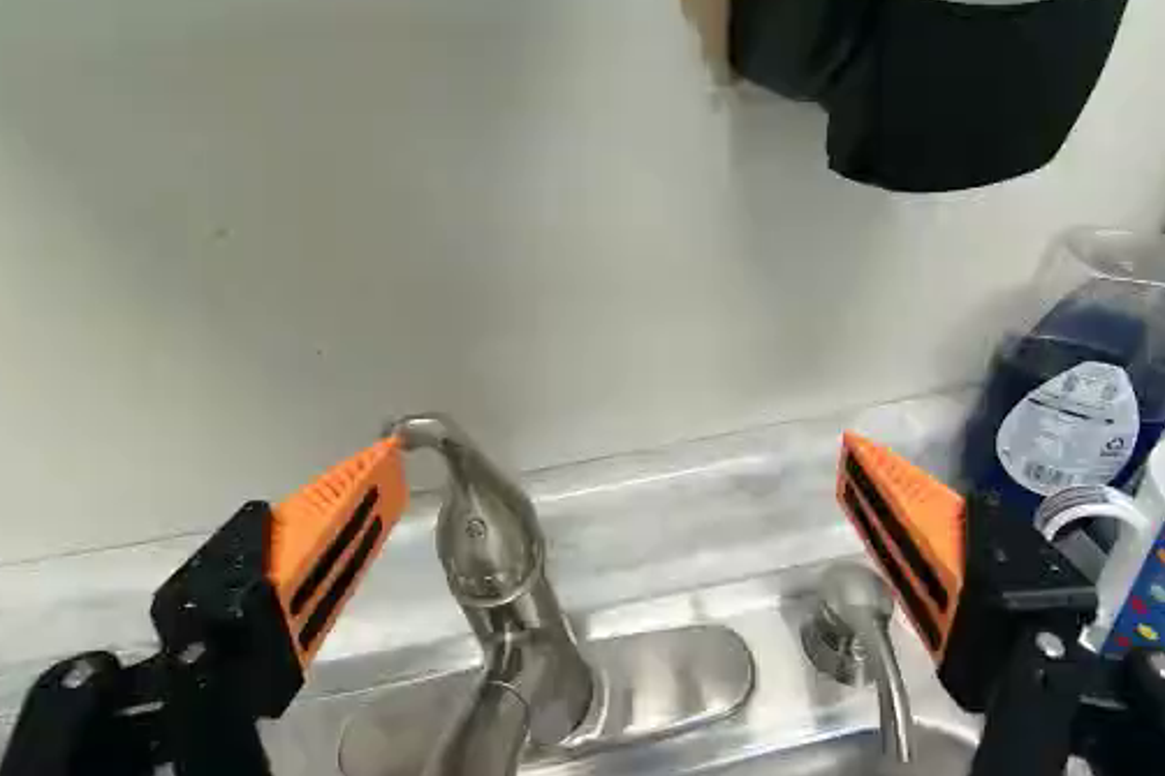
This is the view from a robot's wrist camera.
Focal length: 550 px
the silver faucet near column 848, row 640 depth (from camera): 34.8cm
